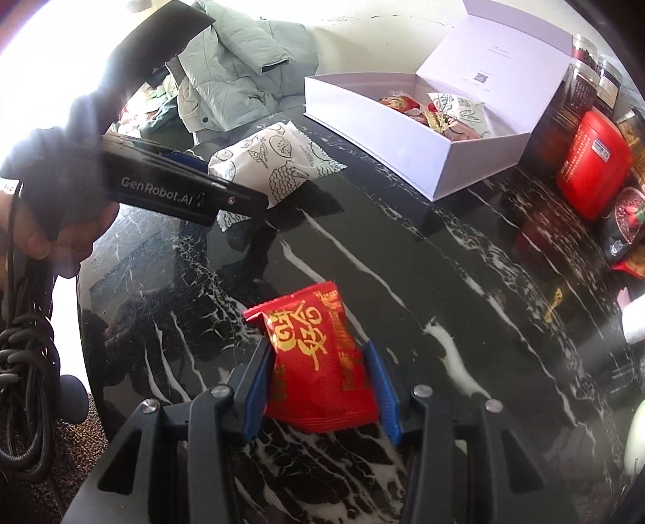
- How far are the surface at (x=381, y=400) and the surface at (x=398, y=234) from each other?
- 4.7 inches
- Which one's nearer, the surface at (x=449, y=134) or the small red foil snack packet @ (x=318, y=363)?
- the small red foil snack packet @ (x=318, y=363)
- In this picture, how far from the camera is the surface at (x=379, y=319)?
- 5.4 inches
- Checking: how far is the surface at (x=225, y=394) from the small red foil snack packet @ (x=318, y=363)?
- 1.7 inches
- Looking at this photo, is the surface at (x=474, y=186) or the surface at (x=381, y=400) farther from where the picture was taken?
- the surface at (x=474, y=186)
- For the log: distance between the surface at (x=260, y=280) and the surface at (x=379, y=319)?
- 3.0 inches
